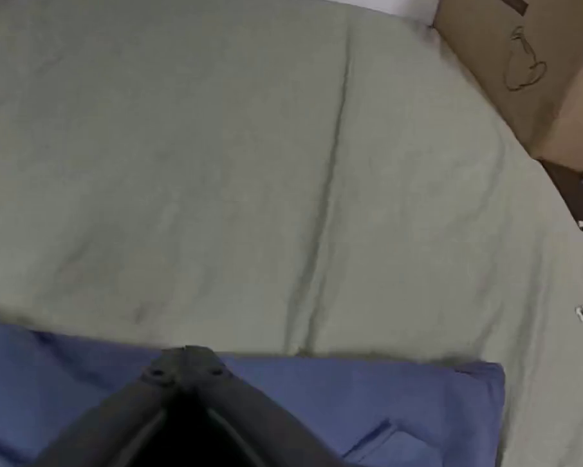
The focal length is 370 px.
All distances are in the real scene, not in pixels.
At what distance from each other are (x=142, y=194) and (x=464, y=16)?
0.943 metres

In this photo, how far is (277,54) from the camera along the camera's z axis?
0.609m

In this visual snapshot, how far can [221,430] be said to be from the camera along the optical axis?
74 millimetres

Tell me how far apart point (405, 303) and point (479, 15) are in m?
0.796

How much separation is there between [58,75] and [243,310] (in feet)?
1.577

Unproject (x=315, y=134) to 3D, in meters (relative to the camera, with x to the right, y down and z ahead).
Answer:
(0.036, -0.130, 0.479)

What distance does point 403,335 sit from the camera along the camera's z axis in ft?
1.081

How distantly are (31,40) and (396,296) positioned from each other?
2.541ft

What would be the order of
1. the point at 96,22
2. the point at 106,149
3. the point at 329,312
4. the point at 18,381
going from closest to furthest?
the point at 18,381 → the point at 329,312 → the point at 106,149 → the point at 96,22

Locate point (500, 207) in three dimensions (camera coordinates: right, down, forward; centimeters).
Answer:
(30.6, -2.9, 48.5)

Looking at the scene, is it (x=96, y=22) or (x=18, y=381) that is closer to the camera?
(x=18, y=381)

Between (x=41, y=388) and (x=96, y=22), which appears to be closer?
(x=41, y=388)

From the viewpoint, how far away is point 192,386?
85mm

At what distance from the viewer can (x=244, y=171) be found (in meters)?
0.408

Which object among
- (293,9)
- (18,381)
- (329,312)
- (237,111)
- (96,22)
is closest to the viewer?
(18,381)

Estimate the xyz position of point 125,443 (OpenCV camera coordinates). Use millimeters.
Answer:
(-31, 45, 63)

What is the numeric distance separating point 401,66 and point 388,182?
1.249ft

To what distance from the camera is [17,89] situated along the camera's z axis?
0.423m

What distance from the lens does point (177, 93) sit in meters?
0.478

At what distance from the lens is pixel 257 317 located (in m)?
0.307

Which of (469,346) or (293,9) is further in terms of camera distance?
(293,9)

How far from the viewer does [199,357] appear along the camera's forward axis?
0.327ft

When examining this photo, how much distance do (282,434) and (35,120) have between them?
506mm
